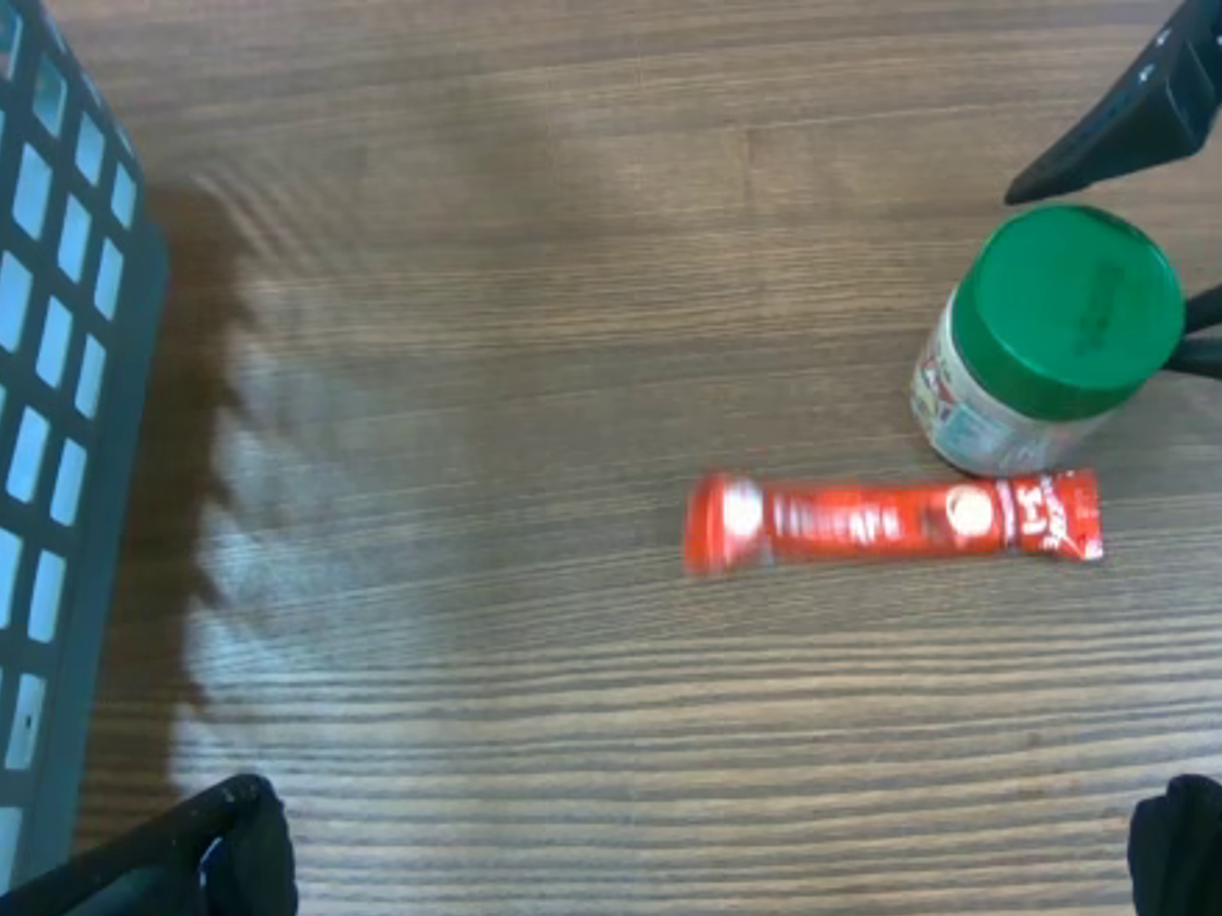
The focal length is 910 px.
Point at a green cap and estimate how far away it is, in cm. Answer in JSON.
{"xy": [1067, 304], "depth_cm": 27.6}
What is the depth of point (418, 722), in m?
0.31
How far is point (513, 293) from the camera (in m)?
0.36
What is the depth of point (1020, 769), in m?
0.31
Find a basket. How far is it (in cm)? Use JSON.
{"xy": [4, 254], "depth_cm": 24.4}
